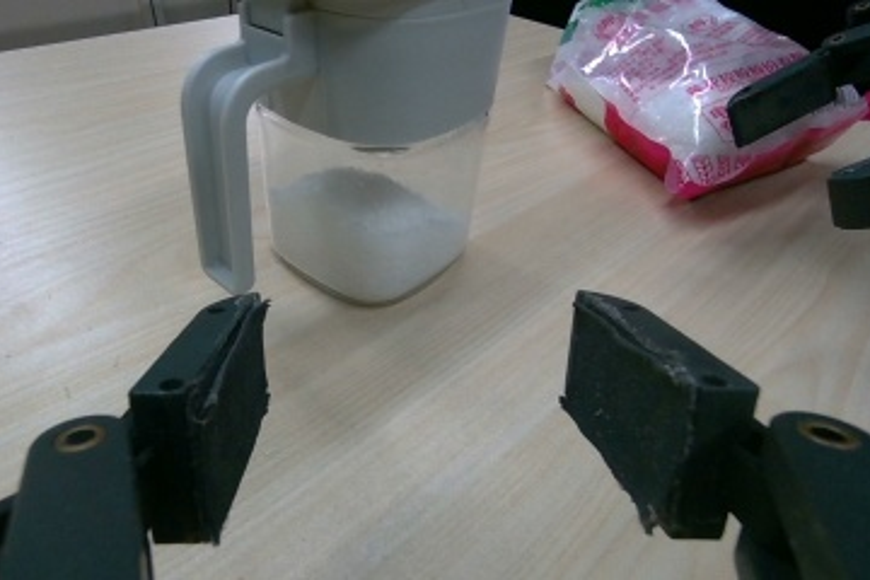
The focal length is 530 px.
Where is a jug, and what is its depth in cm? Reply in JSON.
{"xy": [363, 76], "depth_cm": 14.3}
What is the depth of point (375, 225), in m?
0.179
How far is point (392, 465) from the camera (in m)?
0.146
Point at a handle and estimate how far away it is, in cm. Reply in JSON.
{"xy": [271, 59], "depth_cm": 13.8}
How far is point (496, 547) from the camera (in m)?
0.130
